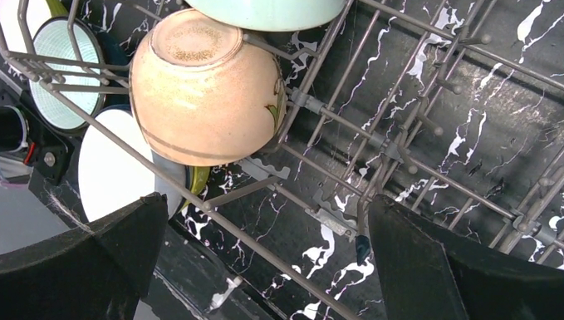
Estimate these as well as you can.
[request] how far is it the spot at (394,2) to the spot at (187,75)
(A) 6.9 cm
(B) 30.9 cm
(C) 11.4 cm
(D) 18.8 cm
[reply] (D)
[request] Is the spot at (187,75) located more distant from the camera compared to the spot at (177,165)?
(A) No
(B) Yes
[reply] (A)
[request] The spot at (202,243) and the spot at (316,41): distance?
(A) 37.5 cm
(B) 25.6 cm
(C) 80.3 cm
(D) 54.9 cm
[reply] (B)
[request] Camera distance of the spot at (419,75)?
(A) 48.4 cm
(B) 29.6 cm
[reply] (B)
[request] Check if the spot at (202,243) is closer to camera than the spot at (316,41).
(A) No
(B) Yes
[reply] (A)
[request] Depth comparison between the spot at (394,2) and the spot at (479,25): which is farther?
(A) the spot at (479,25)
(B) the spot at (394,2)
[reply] (B)
